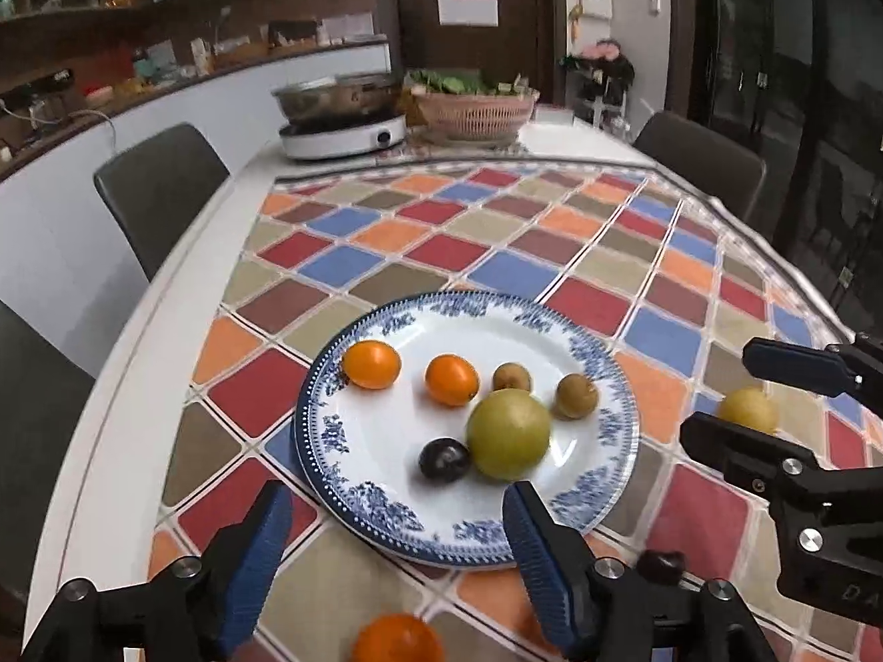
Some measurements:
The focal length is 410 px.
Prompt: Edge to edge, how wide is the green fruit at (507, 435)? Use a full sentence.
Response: A grasp on the green fruit at (507, 435) requires a jaw opening of about 1.9 in.

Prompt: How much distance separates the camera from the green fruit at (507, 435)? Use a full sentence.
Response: From the look of it, the green fruit at (507, 435) is 7.9 in from the camera.

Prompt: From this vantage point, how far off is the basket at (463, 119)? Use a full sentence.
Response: Looking through the camera, the basket at (463, 119) is about 23.8 in away.

